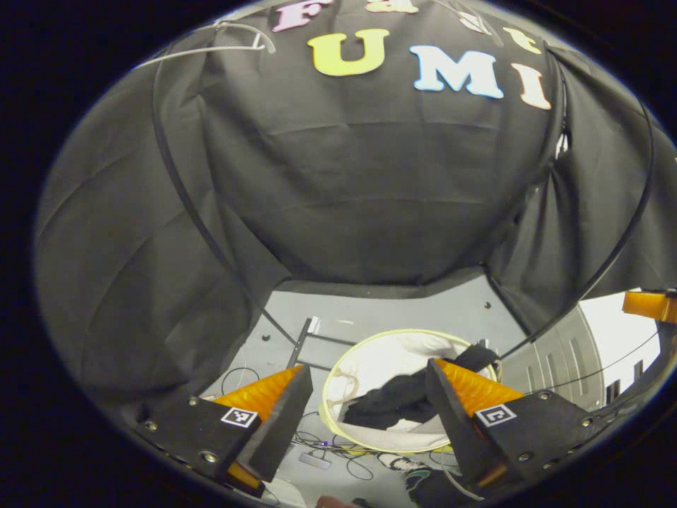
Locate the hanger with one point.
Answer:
(226, 42)

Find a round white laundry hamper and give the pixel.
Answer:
(367, 367)

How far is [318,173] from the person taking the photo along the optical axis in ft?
2.685

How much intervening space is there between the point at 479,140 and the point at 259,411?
931 millimetres

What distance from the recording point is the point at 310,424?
70.2 centimetres

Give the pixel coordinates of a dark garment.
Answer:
(403, 398)

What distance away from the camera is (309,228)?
1005 mm

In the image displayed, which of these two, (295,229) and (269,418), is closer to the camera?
(269,418)

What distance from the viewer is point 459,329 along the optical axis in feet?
3.039

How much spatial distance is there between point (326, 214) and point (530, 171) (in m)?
0.956

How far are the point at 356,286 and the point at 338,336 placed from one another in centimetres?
32.3

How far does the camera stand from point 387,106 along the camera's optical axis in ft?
1.989

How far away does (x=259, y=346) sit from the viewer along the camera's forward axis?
109.1 cm

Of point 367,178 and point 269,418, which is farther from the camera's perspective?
point 367,178

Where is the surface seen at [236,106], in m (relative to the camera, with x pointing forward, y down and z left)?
(0.645, -0.654, 0.430)

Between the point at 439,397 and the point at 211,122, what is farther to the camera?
the point at 211,122

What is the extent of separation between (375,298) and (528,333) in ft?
2.894

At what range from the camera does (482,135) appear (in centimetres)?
57.9

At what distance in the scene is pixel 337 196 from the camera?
0.873m

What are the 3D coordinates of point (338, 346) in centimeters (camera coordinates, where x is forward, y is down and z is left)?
(99.9, 50.4, 1.2)
